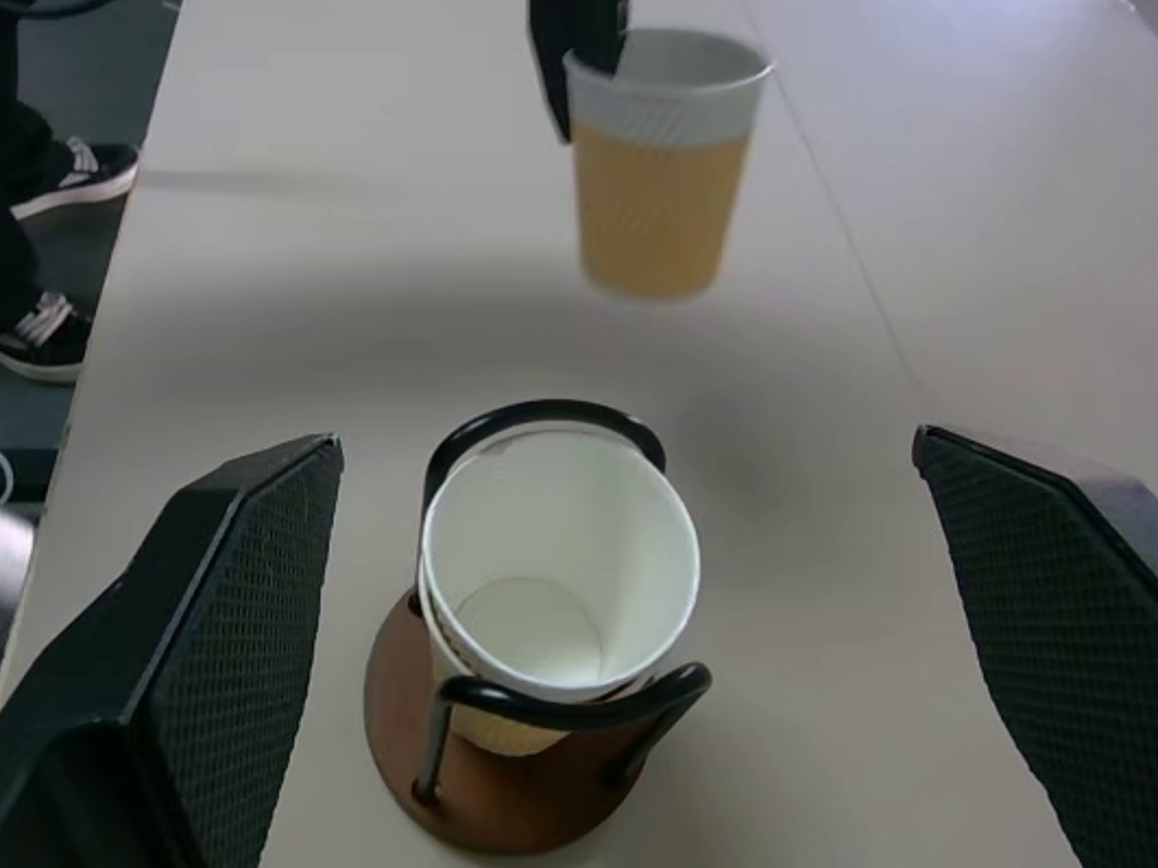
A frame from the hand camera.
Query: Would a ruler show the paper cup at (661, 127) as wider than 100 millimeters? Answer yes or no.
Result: no
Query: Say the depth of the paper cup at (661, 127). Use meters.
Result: 0.280 meters
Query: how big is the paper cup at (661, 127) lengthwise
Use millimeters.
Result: 96 millimeters
